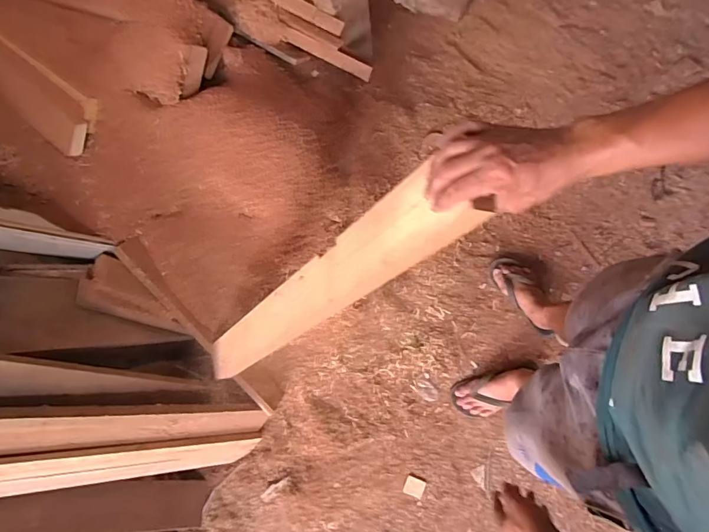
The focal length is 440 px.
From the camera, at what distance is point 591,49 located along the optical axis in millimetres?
1577

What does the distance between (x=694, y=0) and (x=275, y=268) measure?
176.4 cm

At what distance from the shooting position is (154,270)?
112.0 centimetres

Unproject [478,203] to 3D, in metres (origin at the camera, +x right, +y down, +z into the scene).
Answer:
(0.133, -0.067, 0.476)

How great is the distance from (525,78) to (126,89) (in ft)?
4.186

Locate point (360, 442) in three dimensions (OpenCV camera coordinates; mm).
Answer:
(18, 510, 1284)

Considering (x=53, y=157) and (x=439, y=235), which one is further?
(x=53, y=157)

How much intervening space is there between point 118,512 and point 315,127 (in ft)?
3.592

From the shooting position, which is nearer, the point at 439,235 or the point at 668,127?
the point at 668,127

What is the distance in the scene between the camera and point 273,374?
4.118ft

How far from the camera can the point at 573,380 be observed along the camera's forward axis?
0.635 m

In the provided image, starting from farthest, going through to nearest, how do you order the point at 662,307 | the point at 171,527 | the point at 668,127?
the point at 171,527
the point at 668,127
the point at 662,307

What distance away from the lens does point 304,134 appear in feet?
3.809

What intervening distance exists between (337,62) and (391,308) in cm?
71.0

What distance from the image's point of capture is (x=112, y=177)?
1.122 m

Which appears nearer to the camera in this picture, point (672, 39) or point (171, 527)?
point (171, 527)

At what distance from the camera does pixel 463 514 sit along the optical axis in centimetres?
125.9

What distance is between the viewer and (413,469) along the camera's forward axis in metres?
1.278

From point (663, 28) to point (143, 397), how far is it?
2027mm

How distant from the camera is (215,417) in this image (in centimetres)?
110.7

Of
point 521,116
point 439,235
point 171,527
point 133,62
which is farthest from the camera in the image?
point 521,116

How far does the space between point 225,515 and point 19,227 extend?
2.977 feet

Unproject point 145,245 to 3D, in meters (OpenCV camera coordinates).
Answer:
(-0.532, -0.052, 1.131)
